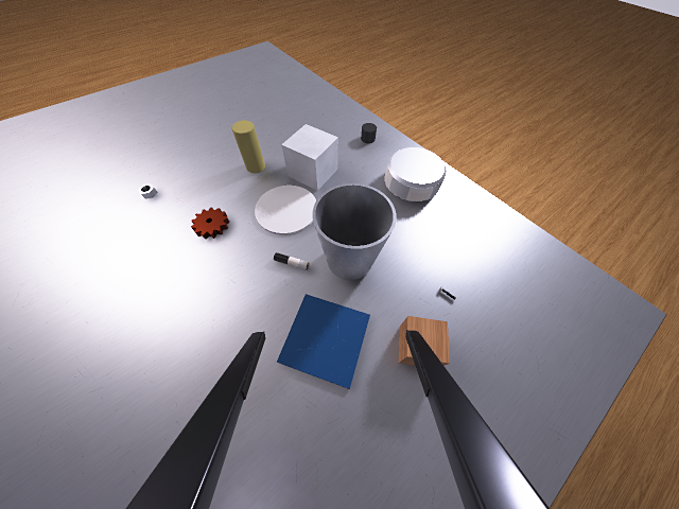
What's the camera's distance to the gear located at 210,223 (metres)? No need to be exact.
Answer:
0.35
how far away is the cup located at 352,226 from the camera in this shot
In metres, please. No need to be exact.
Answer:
0.32
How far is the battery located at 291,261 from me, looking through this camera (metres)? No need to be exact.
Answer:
0.32
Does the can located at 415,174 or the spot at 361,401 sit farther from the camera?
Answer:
can located at 415,174
